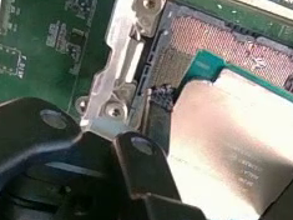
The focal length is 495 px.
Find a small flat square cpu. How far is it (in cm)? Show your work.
Pixel: (242, 141)
Edge pixels: (171, 115), (291, 179)
Apparent span = sqrt((291 - 171)^2 + (179 - 115)^2) = 136 px
True span ≈ 4.2 cm
Distance from the camera = focal length * true span / apparent span = 495 * 4.2 / 136 = 15.3 cm
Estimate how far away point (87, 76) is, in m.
0.199
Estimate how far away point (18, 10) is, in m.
0.185
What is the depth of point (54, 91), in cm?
20.3
